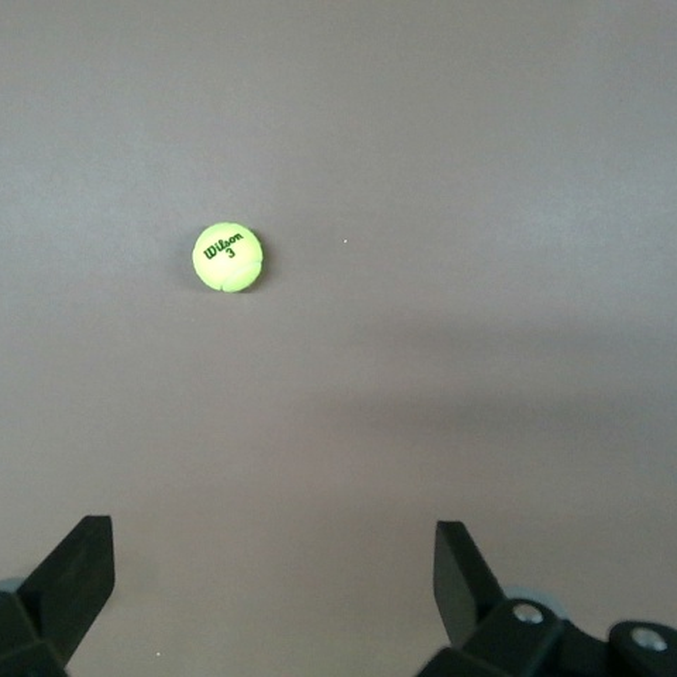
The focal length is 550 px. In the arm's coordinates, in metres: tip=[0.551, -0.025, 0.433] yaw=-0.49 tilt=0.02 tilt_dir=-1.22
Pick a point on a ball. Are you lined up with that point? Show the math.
Ball: at (227, 254)
Where the gripper would land: (293, 359)
Offset right in the image ≈ -0.060 m
Offset up in the image ≈ 0.112 m
Image right, in the arm's axes = (cos(yaw), sin(yaw)) = (cos(-0.49), sin(-0.49)) = (0.882, -0.471)
Image up, in the arm's axes = (-sin(yaw), cos(yaw)) = (0.471, 0.882)
Move = offset right × image right + offset up × image up = -0.060 × (0.882, -0.471) + 0.112 × (0.471, 0.882) = (0.000, 0.127) m
Target = tip + move = (0.551, -0.025) + (0.000, 0.127) = (0.551, 0.102) m
Length of the move = √(0.000² + 0.127²) = 0.127 m
Lined up (within 0.02 m)? 0.127 ≥ 0.02, so no
